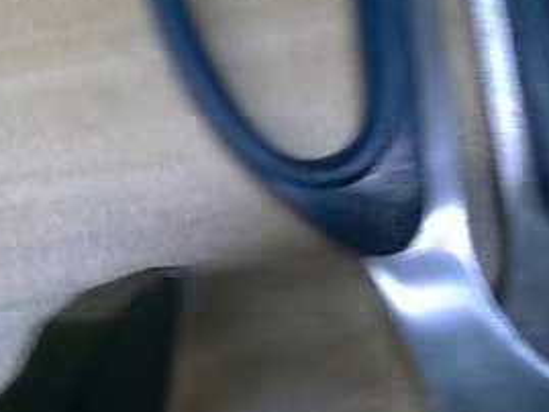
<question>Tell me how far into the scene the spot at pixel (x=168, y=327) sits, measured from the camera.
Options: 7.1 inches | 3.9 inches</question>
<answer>3.9 inches</answer>
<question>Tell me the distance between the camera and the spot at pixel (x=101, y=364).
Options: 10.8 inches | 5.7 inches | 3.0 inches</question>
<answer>3.0 inches</answer>
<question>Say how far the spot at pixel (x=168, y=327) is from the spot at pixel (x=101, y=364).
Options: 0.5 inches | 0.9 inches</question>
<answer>0.9 inches</answer>
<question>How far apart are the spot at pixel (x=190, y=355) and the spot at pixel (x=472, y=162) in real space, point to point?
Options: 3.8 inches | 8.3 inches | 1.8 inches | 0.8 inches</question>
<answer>1.8 inches</answer>
